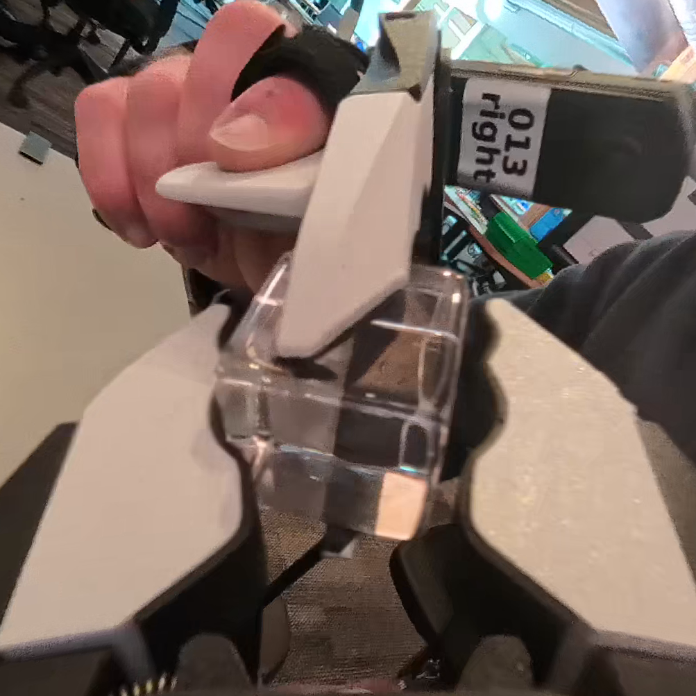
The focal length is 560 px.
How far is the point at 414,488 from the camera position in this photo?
0.300ft

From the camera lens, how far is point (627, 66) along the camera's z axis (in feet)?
16.227

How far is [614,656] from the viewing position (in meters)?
0.059

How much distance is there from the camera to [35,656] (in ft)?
0.195

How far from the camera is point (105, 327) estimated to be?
390 millimetres

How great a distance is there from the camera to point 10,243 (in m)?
0.385

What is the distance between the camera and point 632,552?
0.068 metres

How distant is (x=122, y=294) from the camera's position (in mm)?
429

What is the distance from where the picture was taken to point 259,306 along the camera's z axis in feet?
0.317
